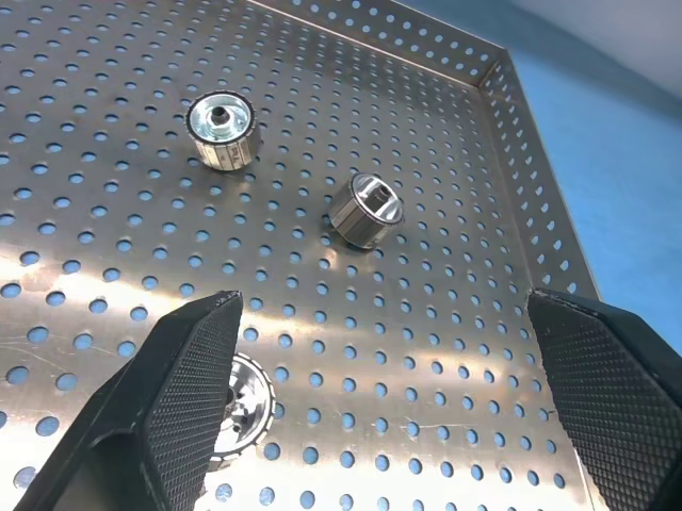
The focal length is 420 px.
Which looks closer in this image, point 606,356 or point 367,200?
point 606,356

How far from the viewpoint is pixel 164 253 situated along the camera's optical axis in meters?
0.20

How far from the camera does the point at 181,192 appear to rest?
0.22m

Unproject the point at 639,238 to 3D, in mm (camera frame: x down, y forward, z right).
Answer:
(-15, 387, 288)

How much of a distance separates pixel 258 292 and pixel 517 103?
283 mm

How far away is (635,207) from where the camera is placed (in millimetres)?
419

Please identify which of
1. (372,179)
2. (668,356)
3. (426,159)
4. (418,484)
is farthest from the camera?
(426,159)

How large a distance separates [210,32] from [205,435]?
11.82 inches

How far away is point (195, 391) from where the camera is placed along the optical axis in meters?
0.07

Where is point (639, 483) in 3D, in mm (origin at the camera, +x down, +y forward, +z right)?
(36, 65, 48)

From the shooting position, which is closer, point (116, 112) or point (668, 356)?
point (668, 356)

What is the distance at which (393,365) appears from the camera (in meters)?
0.22

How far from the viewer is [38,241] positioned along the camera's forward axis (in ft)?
0.58

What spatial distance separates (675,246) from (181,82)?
46.2cm

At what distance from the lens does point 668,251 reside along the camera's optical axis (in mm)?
393

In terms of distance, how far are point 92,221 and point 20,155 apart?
0.159 ft

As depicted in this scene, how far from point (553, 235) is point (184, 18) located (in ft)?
0.98

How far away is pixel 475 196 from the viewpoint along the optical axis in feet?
1.06

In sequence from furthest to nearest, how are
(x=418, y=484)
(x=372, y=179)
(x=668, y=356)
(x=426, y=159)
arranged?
(x=426, y=159)
(x=372, y=179)
(x=418, y=484)
(x=668, y=356)

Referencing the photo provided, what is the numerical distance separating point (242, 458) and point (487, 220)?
0.773 feet

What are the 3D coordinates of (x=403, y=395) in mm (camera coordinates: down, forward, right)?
(71, 212, 36)

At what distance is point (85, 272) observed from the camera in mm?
179

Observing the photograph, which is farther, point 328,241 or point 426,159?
point 426,159
